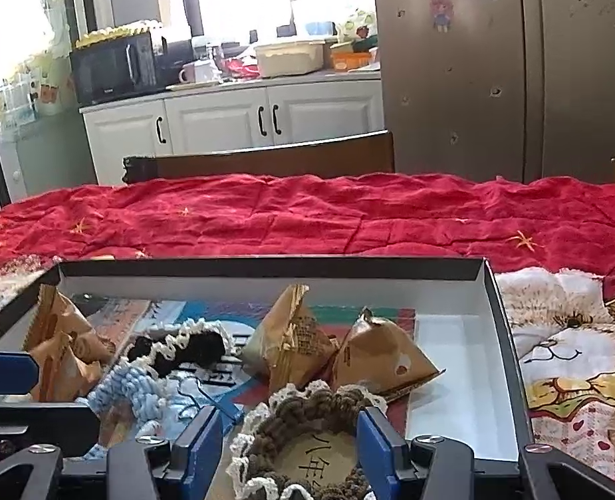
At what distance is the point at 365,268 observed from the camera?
31.4 centimetres

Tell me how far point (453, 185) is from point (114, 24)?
2.294 m

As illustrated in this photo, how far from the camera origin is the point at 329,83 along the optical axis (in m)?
1.707

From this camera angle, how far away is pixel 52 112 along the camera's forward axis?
6.676 ft

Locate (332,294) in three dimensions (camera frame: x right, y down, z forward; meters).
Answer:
(0.016, 0.029, 0.320)

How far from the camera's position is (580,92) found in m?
1.146

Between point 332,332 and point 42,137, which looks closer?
point 332,332

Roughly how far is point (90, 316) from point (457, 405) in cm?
26.3

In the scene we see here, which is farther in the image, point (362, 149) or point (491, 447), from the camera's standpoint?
point (362, 149)

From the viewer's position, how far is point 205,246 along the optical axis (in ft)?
1.480

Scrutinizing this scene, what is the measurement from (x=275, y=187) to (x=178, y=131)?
151.7 centimetres

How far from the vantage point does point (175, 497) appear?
0.085 meters

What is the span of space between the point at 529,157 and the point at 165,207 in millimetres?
1065

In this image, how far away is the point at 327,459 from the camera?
20.8 cm

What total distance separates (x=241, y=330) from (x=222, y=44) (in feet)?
6.714

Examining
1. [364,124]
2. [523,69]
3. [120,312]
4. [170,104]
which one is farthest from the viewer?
[170,104]

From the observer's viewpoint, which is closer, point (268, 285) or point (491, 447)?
point (491, 447)

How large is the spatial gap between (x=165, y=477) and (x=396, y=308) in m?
0.240

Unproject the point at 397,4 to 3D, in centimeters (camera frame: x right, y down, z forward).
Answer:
(24.2, -66.2, 120.4)

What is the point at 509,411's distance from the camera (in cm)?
19.6

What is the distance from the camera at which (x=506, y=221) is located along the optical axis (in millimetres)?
432

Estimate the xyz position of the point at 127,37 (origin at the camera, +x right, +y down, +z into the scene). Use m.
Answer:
(-0.733, -0.901, 1.842)

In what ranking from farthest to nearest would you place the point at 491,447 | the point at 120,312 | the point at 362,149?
the point at 362,149, the point at 120,312, the point at 491,447
